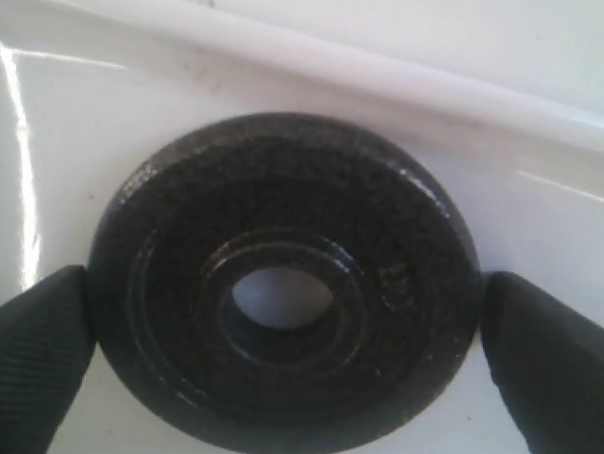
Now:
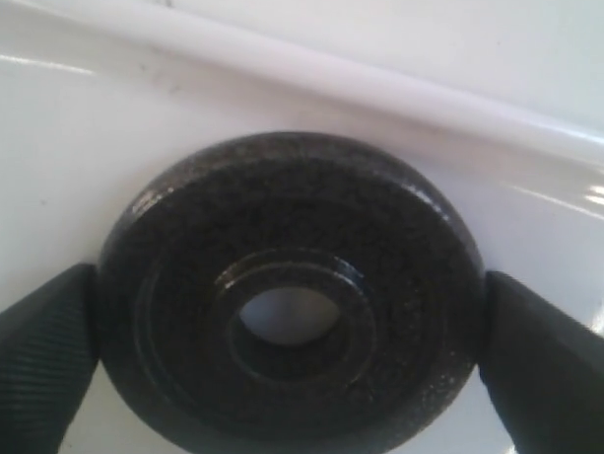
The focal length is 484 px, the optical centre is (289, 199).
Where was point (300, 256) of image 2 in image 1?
moved
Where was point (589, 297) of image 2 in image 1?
out of view
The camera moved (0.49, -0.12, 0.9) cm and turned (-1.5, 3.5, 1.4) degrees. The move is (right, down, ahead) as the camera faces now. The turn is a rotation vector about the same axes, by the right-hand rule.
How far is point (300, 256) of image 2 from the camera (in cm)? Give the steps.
Same point in image 1: it moved, so can't triangulate
Depth by eye ≈ 9.8 cm
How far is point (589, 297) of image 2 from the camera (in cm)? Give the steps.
Same point in image 1: out of view, so can't triangulate
Depth by eye ≈ 12.2 cm
